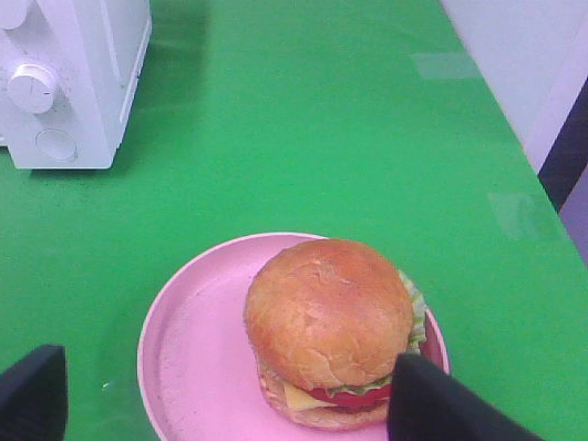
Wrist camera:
* **nearest to tool tip (the pink plate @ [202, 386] vs the burger):** the burger
